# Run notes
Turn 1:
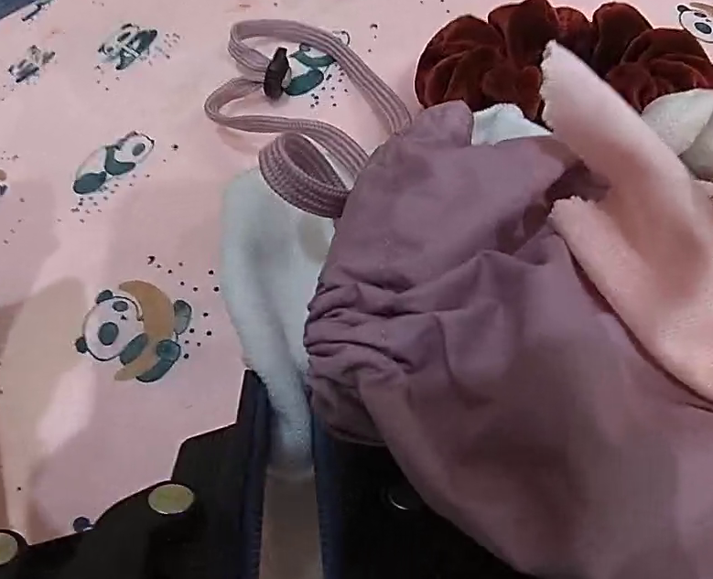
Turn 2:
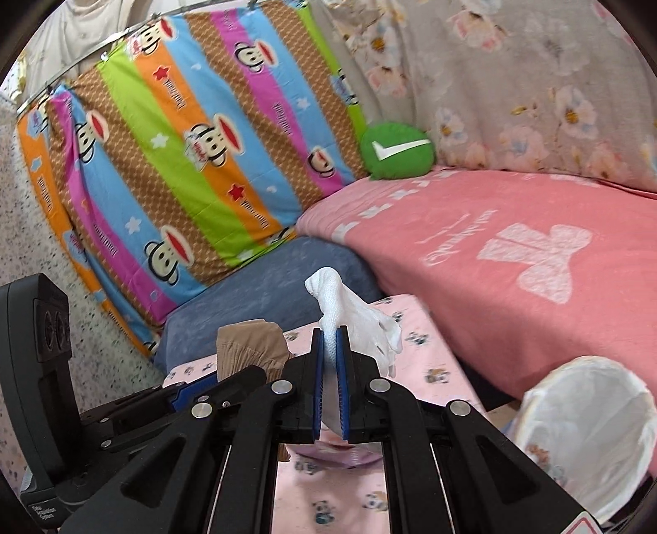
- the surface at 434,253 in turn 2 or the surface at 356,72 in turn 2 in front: the surface at 434,253 in turn 2
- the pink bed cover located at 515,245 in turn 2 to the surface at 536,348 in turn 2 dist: 218mm
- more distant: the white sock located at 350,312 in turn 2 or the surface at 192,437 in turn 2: the white sock located at 350,312 in turn 2
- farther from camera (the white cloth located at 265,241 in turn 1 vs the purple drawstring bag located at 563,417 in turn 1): the white cloth
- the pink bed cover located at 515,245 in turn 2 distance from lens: 420mm
